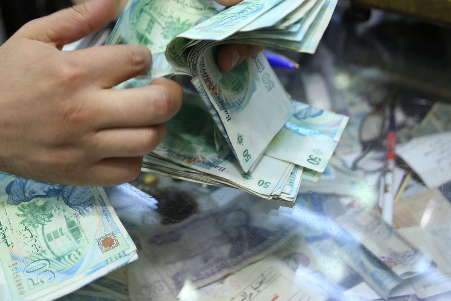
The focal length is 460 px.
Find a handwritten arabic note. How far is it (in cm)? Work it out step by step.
Pixel: (256, 289)
Edges: (180, 294), (318, 287)
Apparent size = √((318 - 180)² + (294 - 287)²) = 138 px
Physical size ≈ 7.5 cm
Distance from the camera = focal length × physical size / apparent size = 460 × 7.5 / 138 = 25.0 cm
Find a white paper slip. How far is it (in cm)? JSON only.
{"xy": [444, 155], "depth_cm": 32.2}
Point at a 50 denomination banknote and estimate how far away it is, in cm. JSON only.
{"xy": [45, 236], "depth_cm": 26.3}
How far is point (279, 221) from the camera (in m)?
0.282
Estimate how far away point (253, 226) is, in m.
0.279
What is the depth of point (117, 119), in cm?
24.9
